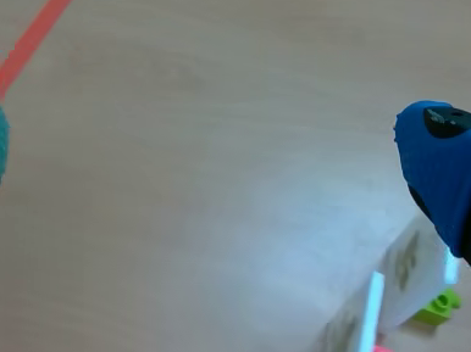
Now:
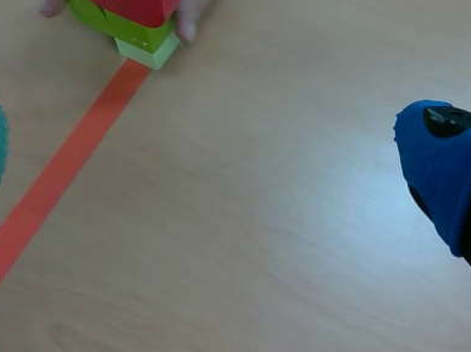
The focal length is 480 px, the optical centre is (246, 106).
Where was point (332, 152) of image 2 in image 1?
[102, 263]
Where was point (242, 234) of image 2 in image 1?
out of view
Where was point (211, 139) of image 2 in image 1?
out of view
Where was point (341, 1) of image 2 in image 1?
[113, 114]
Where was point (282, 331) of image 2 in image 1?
out of view
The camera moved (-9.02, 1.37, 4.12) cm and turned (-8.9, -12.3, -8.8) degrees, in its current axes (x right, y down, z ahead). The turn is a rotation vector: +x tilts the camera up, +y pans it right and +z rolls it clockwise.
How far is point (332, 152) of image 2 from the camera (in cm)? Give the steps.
Same point in image 1: (102, 263)
Lens distortion: small
Without the rotation = (102, 263) rotated by (8.9, 12.3, 8.8) degrees = (197, 165)
Parallax in x = 197 - 332 = -135 px
Pixels from centre = 197 - 246 = -49 px
Depth = (focal length · move right - pixels from centre · move ahead) / parallax = (480 · (-9.02) - (-49) · 4.12) / (-135) = (-4329.6 - (-201.88)) / (-135) = -4127.72 / (-135) = 30.6 cm
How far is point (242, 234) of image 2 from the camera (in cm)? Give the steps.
Same point in image 1: out of view, so can't triangulate
Estimated depth ≈ 27.7 cm
